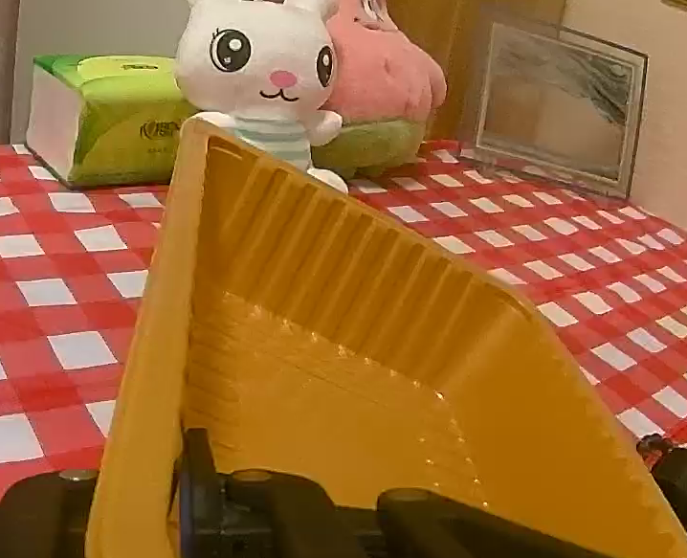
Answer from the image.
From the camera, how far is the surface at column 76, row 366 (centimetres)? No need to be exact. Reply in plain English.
The surface at column 76, row 366 sits 32 centimetres from the camera.
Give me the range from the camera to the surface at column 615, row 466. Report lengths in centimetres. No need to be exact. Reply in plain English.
The surface at column 615, row 466 sits 26 centimetres from the camera.
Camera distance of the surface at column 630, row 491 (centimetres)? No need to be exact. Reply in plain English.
Along the camera's viewing axis, the surface at column 630, row 491 is 25 centimetres out.
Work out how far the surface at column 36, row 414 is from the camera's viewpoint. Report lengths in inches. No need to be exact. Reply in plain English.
Seen from the camera, the surface at column 36, row 414 lies at a depth of 11 inches.
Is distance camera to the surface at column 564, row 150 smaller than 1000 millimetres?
yes
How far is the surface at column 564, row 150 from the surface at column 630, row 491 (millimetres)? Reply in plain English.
A straight line from the surface at column 564, row 150 to the surface at column 630, row 491 would be 596 millimetres long.
